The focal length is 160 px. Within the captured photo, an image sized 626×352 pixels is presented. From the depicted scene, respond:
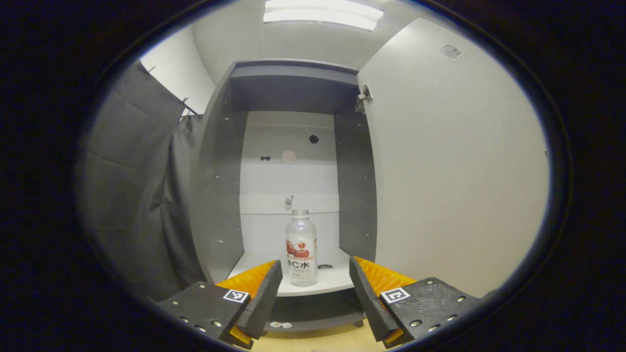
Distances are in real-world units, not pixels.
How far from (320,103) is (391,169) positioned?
418 millimetres

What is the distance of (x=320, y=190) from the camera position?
58.2 cm

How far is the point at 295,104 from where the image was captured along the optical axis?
54.2cm

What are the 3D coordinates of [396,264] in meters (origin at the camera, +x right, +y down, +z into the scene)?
(0.158, 0.185, 0.218)

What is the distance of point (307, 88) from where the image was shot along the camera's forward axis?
0.414 m

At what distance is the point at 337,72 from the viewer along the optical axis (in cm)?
37.2

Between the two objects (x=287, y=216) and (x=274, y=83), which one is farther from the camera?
(x=287, y=216)

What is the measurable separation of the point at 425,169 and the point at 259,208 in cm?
51.4

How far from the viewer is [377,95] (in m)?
0.291

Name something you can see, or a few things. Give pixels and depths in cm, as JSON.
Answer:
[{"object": "cabinet shelf", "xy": [332, 283], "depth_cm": 28.3}, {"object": "bottle", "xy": [301, 254], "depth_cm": 27.8}]

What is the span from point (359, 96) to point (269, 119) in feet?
1.298

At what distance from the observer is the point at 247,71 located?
31.7 cm

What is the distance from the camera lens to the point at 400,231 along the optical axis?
0.231 metres

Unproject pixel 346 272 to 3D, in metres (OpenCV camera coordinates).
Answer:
(0.091, 0.286, 0.340)

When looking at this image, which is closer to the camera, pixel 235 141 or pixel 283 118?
pixel 235 141

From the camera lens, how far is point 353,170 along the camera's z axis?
1.506 ft

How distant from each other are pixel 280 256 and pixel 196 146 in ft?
1.546

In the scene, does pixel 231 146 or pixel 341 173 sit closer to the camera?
pixel 231 146
